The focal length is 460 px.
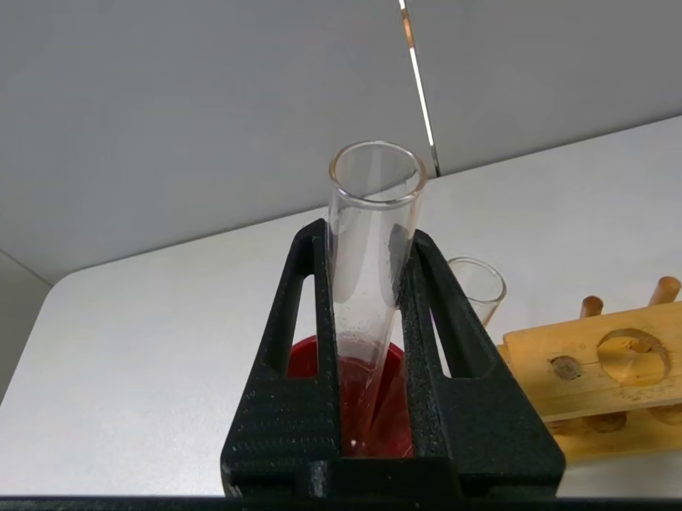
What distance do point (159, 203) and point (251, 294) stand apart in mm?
118

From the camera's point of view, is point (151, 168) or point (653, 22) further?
point (151, 168)

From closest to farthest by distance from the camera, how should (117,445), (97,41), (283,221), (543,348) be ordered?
1. (543,348)
2. (97,41)
3. (117,445)
4. (283,221)

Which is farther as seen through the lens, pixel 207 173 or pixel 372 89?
pixel 207 173

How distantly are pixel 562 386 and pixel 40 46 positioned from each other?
0.348 m

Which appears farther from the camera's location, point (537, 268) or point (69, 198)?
point (69, 198)

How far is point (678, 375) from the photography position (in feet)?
0.543

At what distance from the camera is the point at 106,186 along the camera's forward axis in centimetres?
37.4

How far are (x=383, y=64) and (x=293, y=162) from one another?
0.104 m

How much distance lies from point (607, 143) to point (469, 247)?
0.135 metres

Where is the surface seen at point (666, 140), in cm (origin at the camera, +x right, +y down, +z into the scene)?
(23.4, -8.3, 33.6)

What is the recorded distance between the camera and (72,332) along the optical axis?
409 millimetres

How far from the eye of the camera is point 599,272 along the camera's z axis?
0.292 meters

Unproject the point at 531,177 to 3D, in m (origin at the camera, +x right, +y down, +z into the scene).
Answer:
(0.145, -0.059, 0.354)

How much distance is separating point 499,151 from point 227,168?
0.710 ft

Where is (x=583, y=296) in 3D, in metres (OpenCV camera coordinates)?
(0.148, 0.025, 0.286)

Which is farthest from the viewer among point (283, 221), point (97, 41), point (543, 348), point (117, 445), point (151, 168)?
point (283, 221)

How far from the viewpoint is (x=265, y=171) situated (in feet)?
1.214

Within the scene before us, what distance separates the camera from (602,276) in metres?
0.290

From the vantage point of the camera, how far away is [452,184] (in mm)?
375

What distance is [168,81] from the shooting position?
11.98 inches

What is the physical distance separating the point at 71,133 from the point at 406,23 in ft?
0.830

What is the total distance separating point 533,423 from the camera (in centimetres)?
7.3
